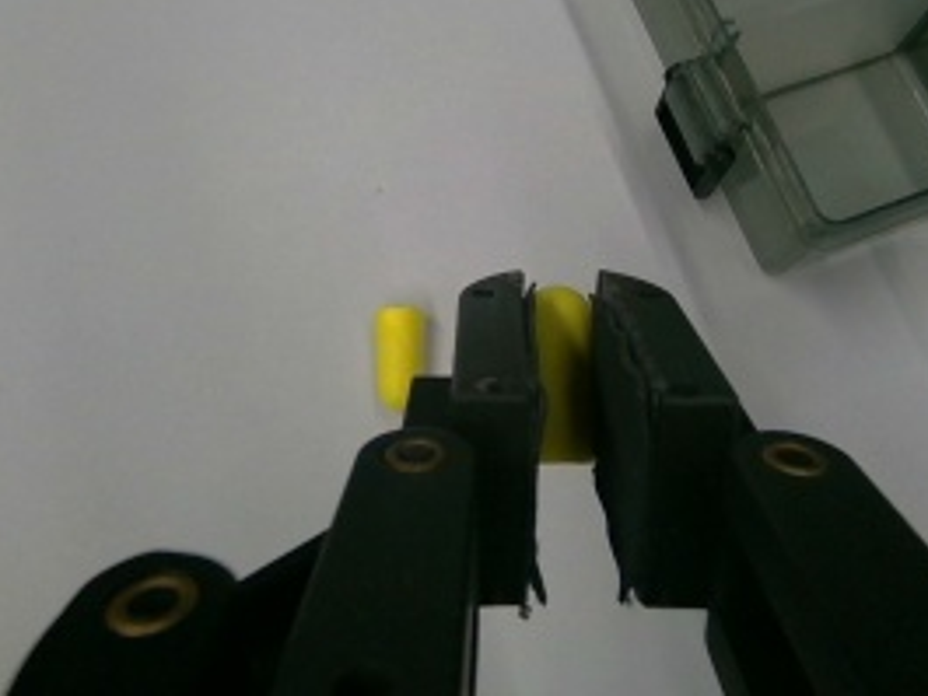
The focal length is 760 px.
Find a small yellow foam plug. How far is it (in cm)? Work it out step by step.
Location: (397, 320)
Edge pixels: (400, 306), (400, 410)
Size in the image = 410 − 306 = 104 px
Actual size ≈ 2.5 cm
Depth = focal length × actual size ÷ size in the image = 760 × 2.5 ÷ 104 = 18.3 cm
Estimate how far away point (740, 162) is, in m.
0.173
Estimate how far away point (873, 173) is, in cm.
19.9
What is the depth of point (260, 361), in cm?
19.3
